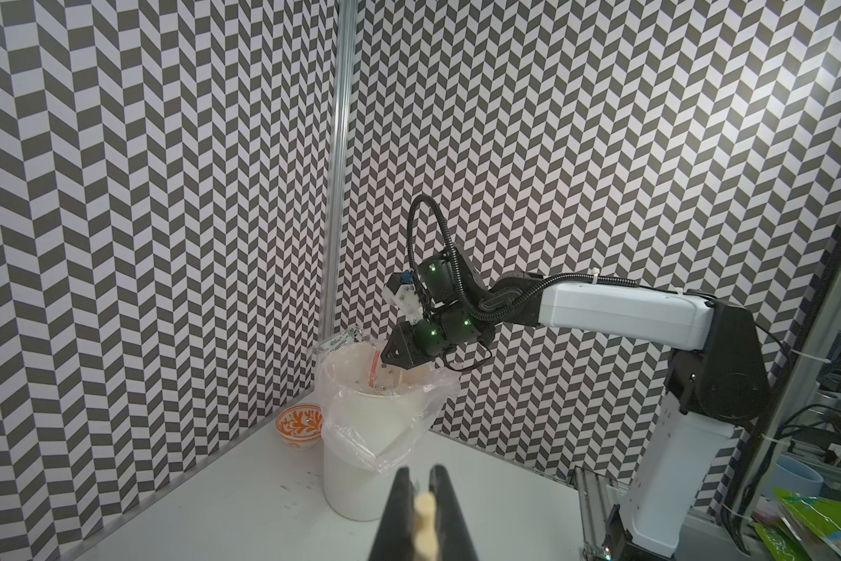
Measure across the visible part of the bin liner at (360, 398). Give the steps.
Physical size ~ 19.0 cm
Edges: (314, 377), (427, 429)
Apparent size = sqrt((427 - 314)**2 + (429 - 377)**2) = 124 px
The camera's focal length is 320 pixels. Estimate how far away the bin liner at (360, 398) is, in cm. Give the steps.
Depth = focal length * physical size / apparent size = 320 * 19.0 / 124 = 49.0 cm
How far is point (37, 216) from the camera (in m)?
0.363
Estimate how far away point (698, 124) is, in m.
0.567
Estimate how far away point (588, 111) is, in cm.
61.6
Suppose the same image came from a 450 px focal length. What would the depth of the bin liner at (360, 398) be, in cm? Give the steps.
Depth = focal length * physical size / apparent size = 450 * 19.0 / 124 = 69.0 cm
